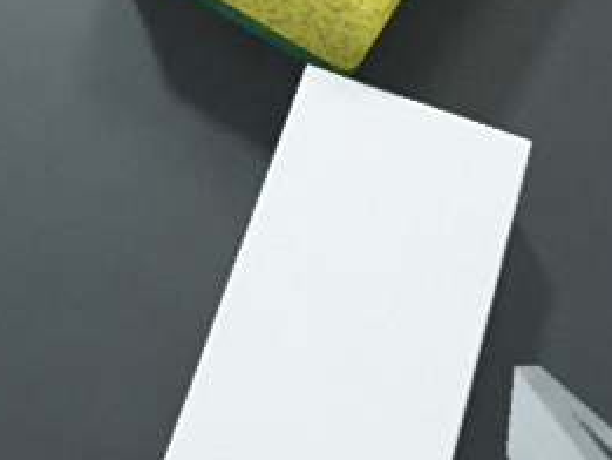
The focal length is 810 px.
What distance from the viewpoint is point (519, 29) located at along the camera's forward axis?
20.6cm

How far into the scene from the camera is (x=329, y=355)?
0.517 feet

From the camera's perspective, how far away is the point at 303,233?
0.531ft

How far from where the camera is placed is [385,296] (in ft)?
0.530

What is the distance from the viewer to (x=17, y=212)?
179 millimetres

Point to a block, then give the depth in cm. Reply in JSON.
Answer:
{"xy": [341, 362], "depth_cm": 15.8}

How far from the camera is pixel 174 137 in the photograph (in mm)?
188
